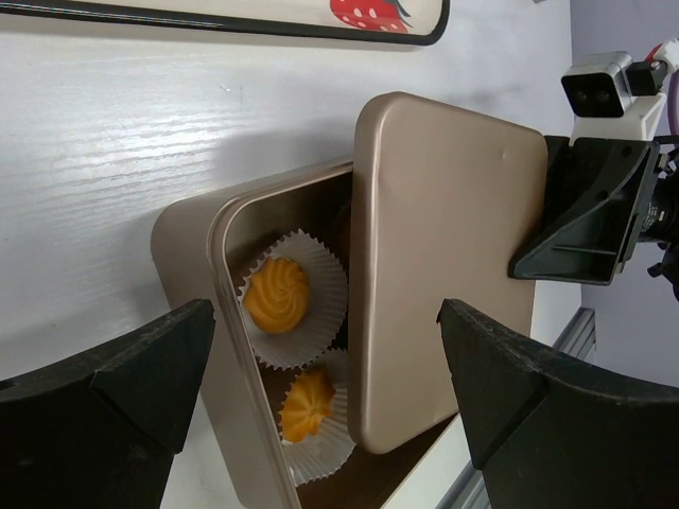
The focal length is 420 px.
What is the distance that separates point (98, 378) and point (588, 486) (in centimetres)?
8.9

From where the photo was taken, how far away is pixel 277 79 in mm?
230

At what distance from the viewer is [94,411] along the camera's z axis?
0.256ft

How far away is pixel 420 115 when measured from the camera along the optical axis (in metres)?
0.199

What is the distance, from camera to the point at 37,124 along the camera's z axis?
15.3cm

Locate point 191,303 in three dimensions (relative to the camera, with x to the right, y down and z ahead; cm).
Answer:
(-4.9, 1.4, 13.5)

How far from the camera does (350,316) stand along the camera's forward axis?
0.670 ft

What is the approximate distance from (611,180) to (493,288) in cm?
11.1

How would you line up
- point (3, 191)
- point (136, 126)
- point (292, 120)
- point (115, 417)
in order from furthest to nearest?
1. point (292, 120)
2. point (136, 126)
3. point (3, 191)
4. point (115, 417)

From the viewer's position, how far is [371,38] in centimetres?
26.5

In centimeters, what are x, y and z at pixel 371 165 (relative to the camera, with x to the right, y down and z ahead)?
(1.3, -4.2, 18.4)

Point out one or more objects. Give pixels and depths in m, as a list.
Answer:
- tin (180,244): 0.167 m

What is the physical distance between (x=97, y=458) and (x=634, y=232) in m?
0.341

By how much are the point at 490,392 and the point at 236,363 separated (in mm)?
106

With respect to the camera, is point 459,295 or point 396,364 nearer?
point 396,364

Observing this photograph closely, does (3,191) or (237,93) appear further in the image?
(237,93)

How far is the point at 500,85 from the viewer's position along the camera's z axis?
1.422ft

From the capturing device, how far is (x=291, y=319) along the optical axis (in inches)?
9.13
